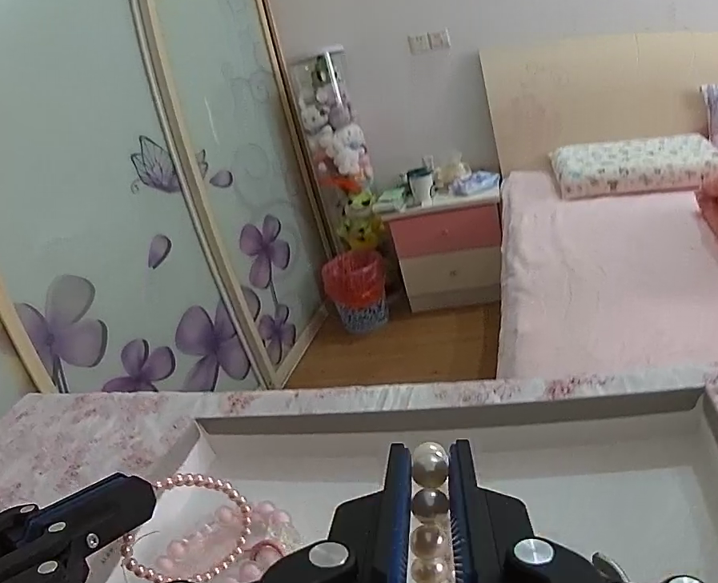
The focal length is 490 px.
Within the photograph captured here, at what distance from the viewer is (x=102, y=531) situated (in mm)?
143

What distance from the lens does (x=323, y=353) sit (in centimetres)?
203.1

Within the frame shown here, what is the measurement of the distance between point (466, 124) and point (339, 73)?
1.964 feet

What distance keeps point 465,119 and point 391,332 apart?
3.226 feet

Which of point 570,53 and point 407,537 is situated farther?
point 570,53

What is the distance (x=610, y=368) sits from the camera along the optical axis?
0.762 m

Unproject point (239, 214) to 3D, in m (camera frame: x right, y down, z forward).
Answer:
(-0.444, -0.286, 1.782)

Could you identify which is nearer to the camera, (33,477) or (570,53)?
(33,477)

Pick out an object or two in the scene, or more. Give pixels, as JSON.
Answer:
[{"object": "white pearl bracelet", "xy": [431, 557]}]

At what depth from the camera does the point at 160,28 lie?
1359mm

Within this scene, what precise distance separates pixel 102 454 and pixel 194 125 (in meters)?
1.424

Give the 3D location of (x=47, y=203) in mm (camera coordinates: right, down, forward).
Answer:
(-770, -228, 1026)

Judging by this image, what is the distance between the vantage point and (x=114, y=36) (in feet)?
4.031

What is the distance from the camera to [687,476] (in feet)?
0.654

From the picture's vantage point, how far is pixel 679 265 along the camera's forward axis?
994 millimetres

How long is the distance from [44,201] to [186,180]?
0.569 metres

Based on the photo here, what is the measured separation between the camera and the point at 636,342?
0.801m
